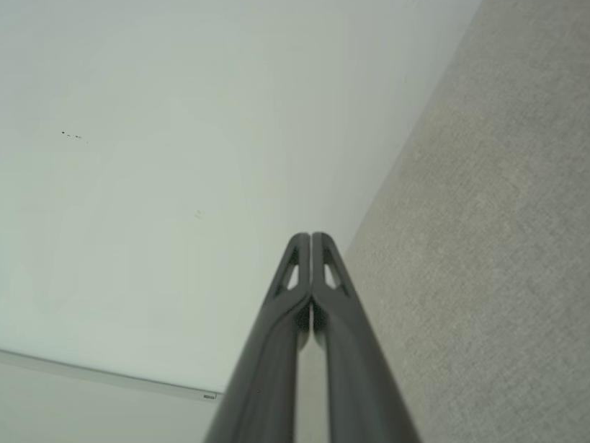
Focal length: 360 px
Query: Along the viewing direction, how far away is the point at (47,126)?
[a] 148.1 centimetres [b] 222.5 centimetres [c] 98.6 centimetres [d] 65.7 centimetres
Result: d
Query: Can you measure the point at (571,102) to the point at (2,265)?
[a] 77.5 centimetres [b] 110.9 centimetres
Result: b
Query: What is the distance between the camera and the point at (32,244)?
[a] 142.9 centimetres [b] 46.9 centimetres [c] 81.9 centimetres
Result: c
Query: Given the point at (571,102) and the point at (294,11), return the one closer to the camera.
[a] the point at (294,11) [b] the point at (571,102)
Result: b
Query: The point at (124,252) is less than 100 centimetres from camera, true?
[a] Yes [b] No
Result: a
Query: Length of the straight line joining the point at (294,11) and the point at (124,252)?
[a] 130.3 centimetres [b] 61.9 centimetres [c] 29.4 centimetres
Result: b
